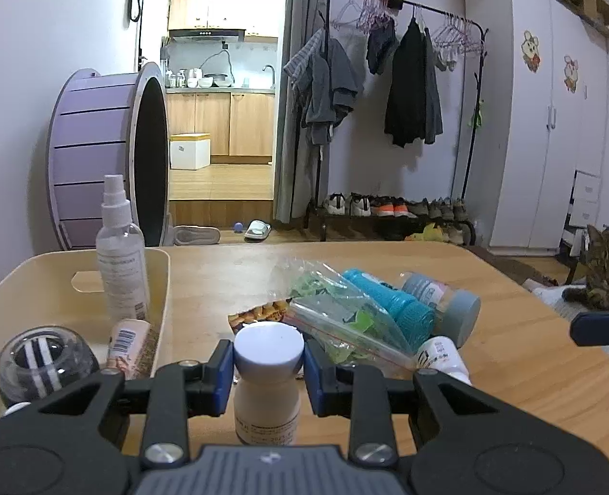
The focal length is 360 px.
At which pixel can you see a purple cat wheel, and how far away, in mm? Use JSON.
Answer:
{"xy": [100, 157], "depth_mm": 881}

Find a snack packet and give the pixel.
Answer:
(261, 314)

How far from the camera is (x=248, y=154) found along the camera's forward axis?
136.19 inches

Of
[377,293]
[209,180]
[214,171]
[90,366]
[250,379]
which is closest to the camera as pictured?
[250,379]

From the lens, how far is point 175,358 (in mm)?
256

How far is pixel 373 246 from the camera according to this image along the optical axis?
1.766 feet

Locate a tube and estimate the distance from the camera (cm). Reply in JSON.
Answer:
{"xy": [129, 343], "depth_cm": 20.3}

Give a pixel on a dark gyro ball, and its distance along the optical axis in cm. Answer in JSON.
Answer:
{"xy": [43, 365], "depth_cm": 15.2}

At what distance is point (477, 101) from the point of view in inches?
76.03

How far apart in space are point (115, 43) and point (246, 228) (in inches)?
54.55

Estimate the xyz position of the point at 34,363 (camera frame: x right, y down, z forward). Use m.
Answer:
(-0.148, 0.064, 0.150)

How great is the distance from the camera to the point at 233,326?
0.921 feet

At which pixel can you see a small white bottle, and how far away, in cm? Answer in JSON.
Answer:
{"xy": [267, 389], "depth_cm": 14.3}

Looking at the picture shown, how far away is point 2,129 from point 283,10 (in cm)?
170.0

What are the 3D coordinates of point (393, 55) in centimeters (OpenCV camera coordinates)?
(50.5, -104.4, 171.6)

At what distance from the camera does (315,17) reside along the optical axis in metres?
1.706

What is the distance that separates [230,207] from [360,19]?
4.509 feet

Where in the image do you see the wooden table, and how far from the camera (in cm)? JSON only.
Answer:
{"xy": [514, 374], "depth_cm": 26.5}

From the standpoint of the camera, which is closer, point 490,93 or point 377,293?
point 377,293

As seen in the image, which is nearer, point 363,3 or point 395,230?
point 363,3

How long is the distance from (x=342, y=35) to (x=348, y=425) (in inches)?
84.10

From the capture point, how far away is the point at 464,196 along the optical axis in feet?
7.183

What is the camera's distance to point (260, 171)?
122.55 inches
